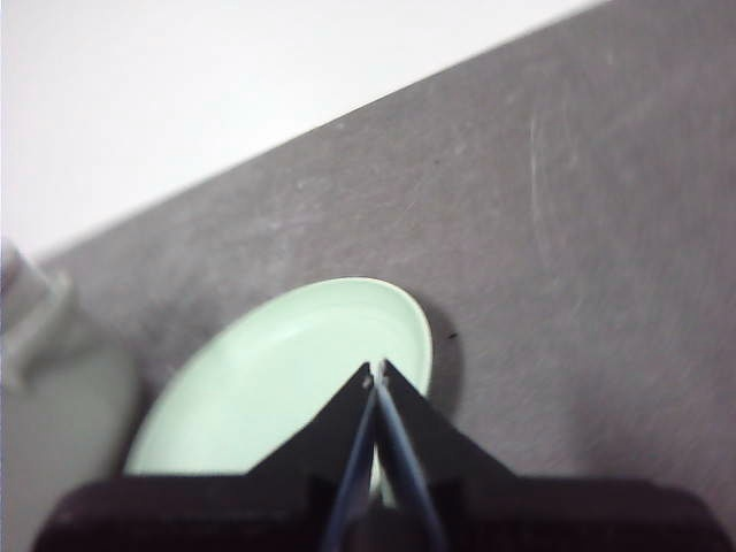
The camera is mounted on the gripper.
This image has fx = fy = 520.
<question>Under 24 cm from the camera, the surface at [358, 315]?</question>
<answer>No</answer>
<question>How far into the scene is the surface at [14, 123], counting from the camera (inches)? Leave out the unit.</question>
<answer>32.1</answer>
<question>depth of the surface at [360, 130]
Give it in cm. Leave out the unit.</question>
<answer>69.2</answer>
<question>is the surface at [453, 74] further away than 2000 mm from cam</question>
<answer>No</answer>
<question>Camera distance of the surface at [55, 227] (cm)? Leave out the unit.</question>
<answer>93.1</answer>
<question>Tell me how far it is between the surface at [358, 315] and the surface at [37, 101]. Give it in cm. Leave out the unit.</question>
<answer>73.1</answer>
